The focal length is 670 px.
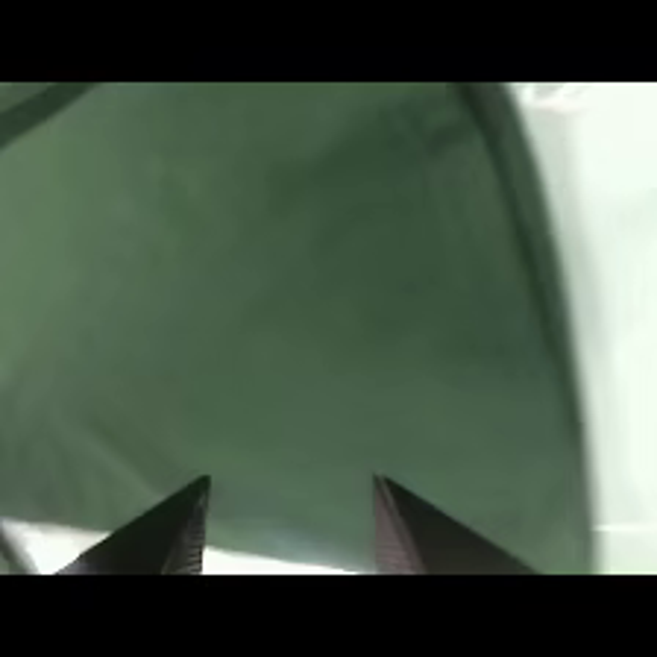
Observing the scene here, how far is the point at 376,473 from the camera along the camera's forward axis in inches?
9.41

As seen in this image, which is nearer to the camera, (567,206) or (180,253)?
(567,206)

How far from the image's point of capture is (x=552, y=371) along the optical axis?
19.1 centimetres

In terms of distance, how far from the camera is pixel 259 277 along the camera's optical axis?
0.24m

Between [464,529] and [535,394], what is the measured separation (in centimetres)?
6.0

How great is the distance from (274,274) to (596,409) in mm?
113

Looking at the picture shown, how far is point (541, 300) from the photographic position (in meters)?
0.19

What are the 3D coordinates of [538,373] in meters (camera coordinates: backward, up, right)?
(-0.194, -0.003, 0.073)

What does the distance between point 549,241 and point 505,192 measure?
1.8 cm

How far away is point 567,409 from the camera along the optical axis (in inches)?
7.55

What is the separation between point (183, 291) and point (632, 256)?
158mm

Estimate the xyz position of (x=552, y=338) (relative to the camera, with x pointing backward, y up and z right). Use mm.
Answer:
(-188, 7, 75)

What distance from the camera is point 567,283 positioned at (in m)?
0.18

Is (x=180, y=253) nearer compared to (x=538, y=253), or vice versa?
(x=538, y=253)

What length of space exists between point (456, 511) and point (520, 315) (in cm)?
7.3

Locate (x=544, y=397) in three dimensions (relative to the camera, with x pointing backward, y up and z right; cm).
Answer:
(-19.5, -0.9, 7.5)

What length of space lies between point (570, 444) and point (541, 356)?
27 millimetres

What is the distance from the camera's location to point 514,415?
0.20 metres

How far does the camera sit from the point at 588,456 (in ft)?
0.63

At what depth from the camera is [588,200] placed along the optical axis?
0.17 metres
